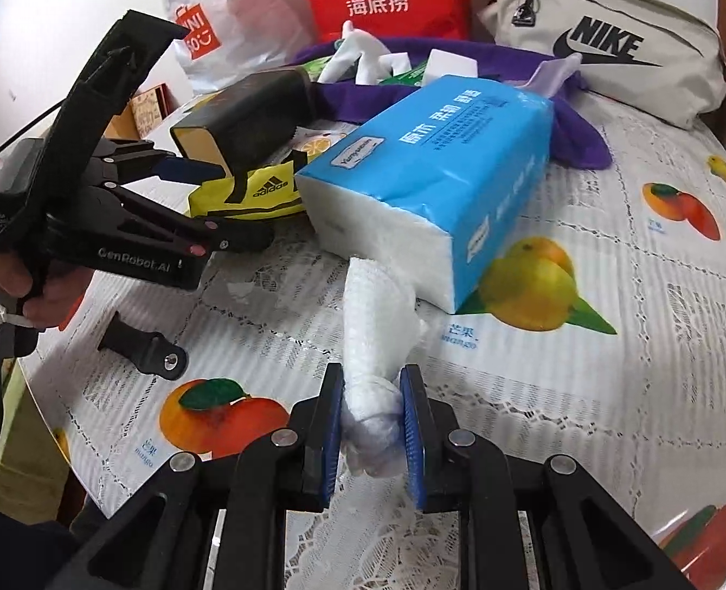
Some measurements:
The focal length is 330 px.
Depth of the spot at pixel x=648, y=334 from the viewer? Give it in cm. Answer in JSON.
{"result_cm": 12.5}
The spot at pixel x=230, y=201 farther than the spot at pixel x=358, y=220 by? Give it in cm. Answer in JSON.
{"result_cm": 6.0}
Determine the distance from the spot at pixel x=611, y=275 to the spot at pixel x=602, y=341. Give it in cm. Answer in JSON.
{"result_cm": 4.5}
